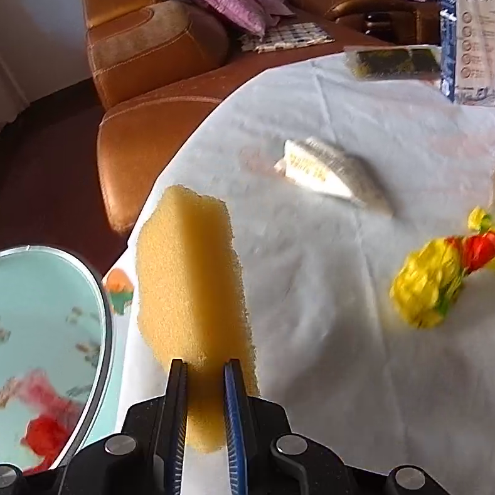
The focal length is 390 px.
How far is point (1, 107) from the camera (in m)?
2.017
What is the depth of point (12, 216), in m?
1.571
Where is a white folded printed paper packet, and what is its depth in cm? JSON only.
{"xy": [335, 172], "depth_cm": 21.7}
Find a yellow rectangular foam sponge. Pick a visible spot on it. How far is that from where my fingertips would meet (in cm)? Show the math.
Where the fingertips would meet: at (203, 377), depth ≈ 13.1 cm
Yellow rectangular foam sponge: at (194, 283), depth ≈ 12.3 cm
Forward = object depth - fingertip depth = 12.3 - 13.1 = -0.8 cm
Right of the fingertips ≈ -0.3 cm
Down from the fingertips ≈ -3.3 cm
Straight-line distance = √(forward² + right² + down²) = √((-0.8)² + (-0.3)² + (-3.3)²) = 3.4 cm
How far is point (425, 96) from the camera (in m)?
0.302
